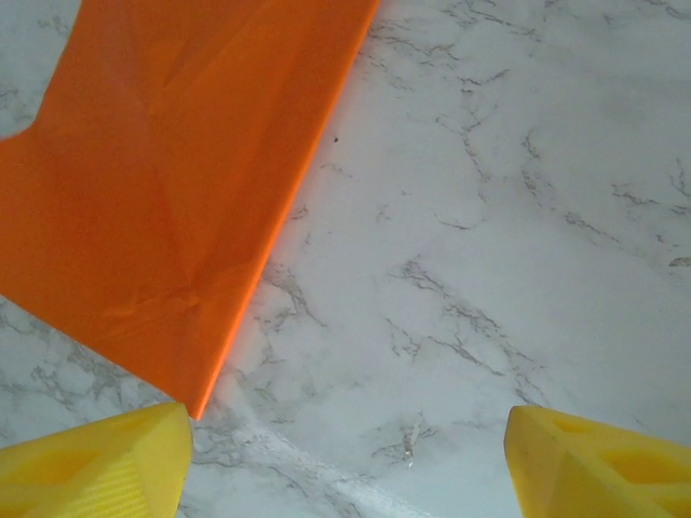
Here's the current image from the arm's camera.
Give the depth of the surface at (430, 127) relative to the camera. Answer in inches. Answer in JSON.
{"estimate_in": 10.7}
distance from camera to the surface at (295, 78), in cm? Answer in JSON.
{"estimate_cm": 29.7}
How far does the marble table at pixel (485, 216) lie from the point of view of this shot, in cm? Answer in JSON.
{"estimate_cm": 25.6}
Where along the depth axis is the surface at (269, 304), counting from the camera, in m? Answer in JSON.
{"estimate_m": 0.293}
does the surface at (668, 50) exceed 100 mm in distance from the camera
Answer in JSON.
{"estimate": true}
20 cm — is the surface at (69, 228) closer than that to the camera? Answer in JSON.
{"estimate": false}
